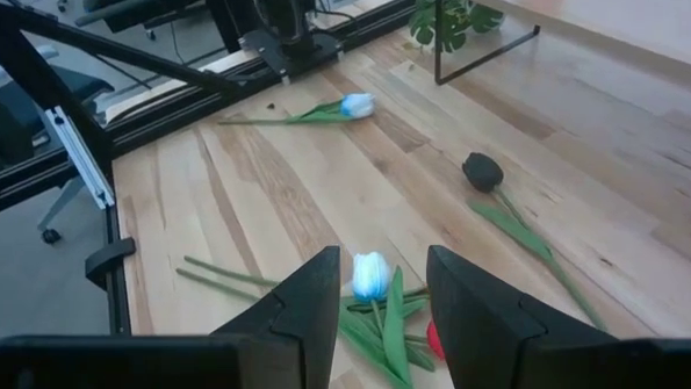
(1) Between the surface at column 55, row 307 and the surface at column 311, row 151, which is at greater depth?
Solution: The surface at column 55, row 307
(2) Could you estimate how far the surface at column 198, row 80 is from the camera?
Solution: Approx. 59.1 centimetres
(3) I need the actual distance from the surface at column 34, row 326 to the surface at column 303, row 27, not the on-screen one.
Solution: Approx. 161.6 centimetres
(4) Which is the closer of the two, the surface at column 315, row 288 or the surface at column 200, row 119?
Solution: The surface at column 315, row 288
